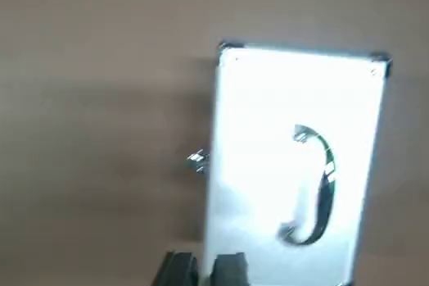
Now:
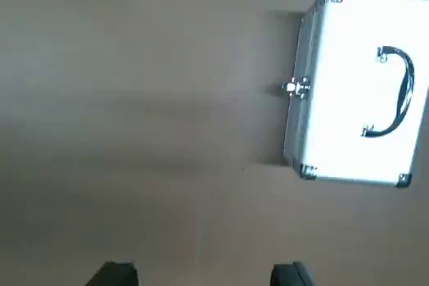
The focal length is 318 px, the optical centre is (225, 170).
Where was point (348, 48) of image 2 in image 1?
[254, 124]
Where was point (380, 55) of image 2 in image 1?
[297, 135]
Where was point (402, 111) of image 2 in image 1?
[328, 208]
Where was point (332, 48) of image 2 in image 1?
[235, 123]
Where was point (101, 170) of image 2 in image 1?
out of view
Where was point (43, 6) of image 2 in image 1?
out of view
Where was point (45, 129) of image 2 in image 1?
out of view
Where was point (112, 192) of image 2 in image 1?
out of view
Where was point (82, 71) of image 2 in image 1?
out of view
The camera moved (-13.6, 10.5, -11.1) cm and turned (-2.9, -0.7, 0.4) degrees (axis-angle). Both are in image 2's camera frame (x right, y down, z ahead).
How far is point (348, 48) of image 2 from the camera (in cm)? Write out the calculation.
Same point in image 1: (254, 124)
Lens distortion: small
Corrected for the turn = (254, 124) rotated by (2.9, 0.7, -0.4) degrees = (258, 107)
Disparity in x = 258 - 348 = -90 px
Pixels from centre = 258 - 225 = 33 px
Depth = (focal length * move right - pixels from centre * move ahead) / disparity = (318 * (-13.6) - 33 * (-11.1)) / (-90) = (-4324.8 - (-366.3)) / (-90) = -3958.5 / (-90) = 44.0 cm
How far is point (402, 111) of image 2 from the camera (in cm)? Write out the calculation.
Same point in image 1: (328, 208)
Lens distortion: small
Corrected for the turn = (328, 208) rotated by (2.9, 0.7, -0.4) degrees = (332, 191)
Disparity in y = 191 - 111 = 80 px
Pixels from centre = 191 - 170 = 21 px
Depth = (focal length * move down - pixels from centre * move ahead) / disparity = (318 * 10.5 - 21 * (-11.1)) / 80 = (3339 - (-233.1)) / 80 = 3572.1 / 80 = 44.7 cm
